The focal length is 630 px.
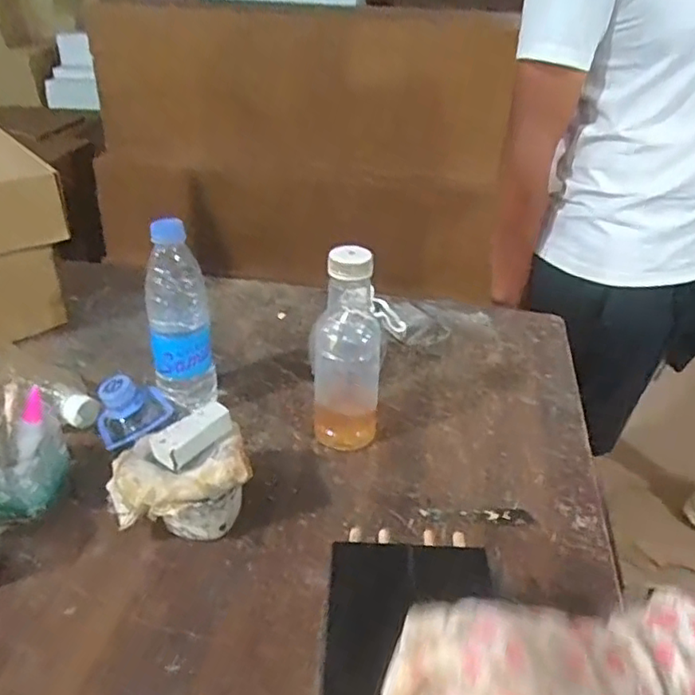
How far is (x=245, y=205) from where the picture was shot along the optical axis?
6.562ft

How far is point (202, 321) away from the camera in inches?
25.91

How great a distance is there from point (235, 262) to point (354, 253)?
1.596m

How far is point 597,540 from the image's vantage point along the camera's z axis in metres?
0.557

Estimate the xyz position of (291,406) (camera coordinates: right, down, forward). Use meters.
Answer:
(-0.063, 0.066, 0.706)

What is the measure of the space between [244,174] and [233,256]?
11.16 inches

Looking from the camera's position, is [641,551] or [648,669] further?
[641,551]

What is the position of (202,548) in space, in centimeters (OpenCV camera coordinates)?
(-12.4, 17.2, 54.0)

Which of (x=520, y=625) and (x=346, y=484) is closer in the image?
(x=520, y=625)

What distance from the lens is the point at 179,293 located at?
0.639 m

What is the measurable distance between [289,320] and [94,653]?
496 millimetres

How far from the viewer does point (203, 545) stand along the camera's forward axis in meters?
0.542

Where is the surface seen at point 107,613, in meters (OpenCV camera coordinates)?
(-0.185, 0.205, 0.487)

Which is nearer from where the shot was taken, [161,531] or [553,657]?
[553,657]

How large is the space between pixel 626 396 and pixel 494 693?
1016 millimetres

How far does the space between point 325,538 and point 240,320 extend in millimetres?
400

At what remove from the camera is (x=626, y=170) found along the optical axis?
863 mm

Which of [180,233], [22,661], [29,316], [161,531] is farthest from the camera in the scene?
[29,316]

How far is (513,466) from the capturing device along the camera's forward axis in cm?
62.9

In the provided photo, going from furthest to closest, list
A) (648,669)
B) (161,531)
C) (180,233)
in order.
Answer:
(180,233), (161,531), (648,669)

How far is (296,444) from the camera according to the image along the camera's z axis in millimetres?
649

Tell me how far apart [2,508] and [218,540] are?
0.183 meters

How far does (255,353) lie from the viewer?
797 millimetres
